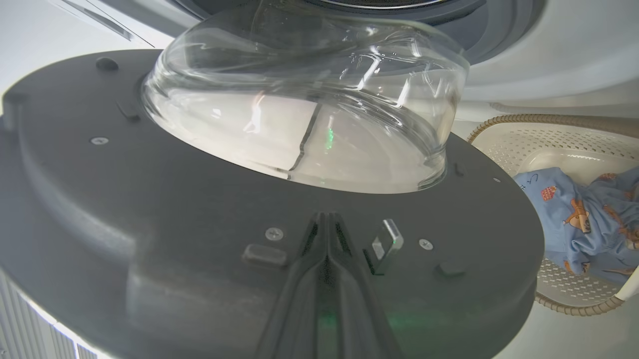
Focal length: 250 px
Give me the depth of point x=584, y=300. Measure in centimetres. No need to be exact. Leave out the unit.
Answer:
29
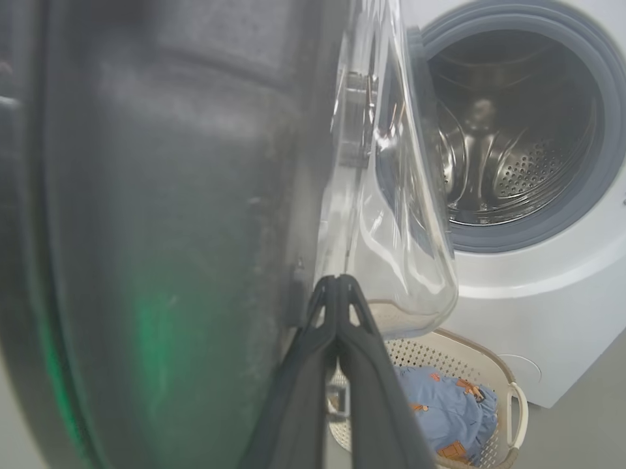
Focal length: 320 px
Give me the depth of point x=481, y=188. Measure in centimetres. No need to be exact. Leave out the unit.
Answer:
45
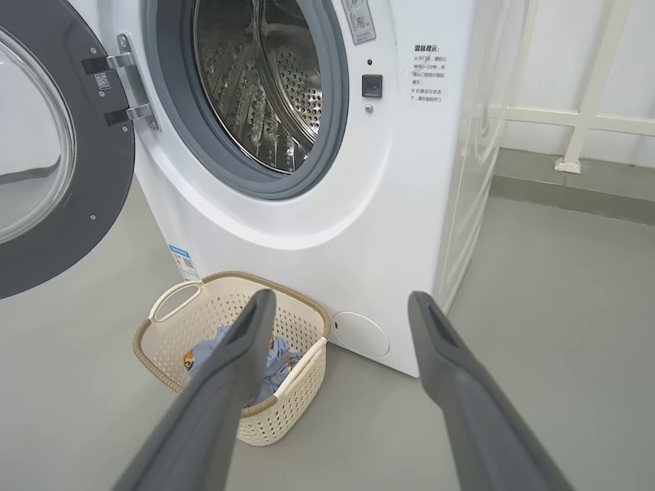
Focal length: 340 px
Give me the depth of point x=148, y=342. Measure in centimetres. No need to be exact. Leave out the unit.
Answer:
52
